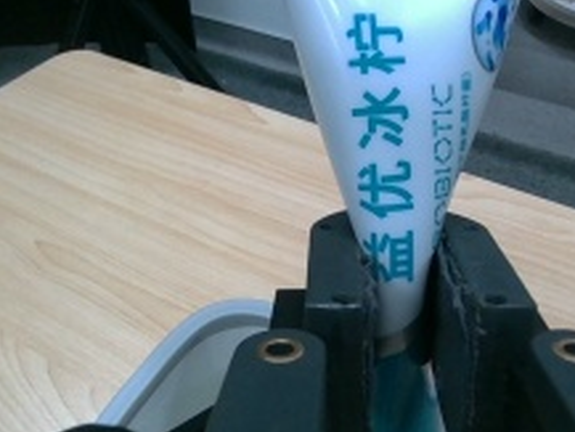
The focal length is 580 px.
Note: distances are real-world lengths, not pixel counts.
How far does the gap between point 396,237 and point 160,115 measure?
15.17 inches

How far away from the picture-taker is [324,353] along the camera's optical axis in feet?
0.228

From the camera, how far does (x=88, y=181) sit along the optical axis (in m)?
0.398

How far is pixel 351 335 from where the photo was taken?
0.248ft

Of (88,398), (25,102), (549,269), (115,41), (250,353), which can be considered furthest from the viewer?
(115,41)

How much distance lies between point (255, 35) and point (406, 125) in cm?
164.7

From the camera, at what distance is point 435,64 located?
78 mm

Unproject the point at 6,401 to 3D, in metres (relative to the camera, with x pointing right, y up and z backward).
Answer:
(-0.134, -0.089, -0.289)

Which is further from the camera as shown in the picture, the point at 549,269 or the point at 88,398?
the point at 549,269

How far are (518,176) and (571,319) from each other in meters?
1.031

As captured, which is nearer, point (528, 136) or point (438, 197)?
point (438, 197)

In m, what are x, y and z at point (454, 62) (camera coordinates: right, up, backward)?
(0.023, 0.021, -0.078)

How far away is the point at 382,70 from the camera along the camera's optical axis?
0.260 feet

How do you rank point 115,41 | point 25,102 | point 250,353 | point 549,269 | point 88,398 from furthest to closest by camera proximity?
1. point 115,41
2. point 25,102
3. point 549,269
4. point 88,398
5. point 250,353

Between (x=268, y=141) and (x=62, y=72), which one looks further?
(x=62, y=72)

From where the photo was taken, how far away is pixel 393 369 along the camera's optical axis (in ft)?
0.299

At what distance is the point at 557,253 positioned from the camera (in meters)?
0.325

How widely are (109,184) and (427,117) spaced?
1.120 ft

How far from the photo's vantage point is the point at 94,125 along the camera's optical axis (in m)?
0.441

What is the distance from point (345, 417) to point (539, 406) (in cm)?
2.6

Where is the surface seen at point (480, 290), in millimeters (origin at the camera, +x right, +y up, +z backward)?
(26, -10, -76)

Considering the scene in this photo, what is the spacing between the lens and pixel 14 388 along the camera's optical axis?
294 mm

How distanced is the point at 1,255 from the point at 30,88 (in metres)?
0.182
